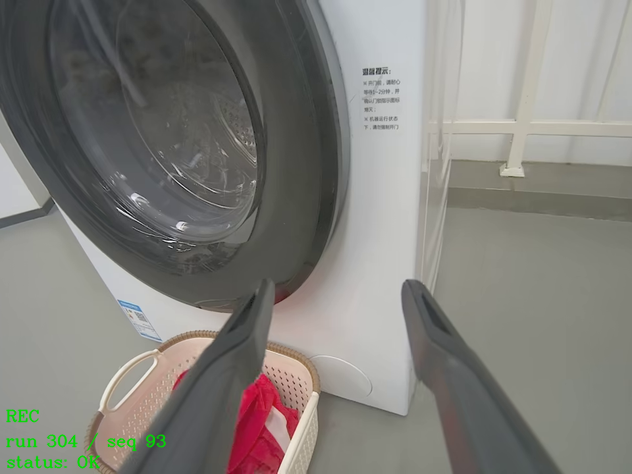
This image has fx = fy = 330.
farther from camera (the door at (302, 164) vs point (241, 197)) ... point (241, 197)
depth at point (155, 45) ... 332 mm
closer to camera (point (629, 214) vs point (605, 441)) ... point (605, 441)
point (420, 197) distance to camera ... 290 mm
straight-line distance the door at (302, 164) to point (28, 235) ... 1500 mm
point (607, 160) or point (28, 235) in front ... point (607, 160)
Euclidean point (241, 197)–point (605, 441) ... 609 mm
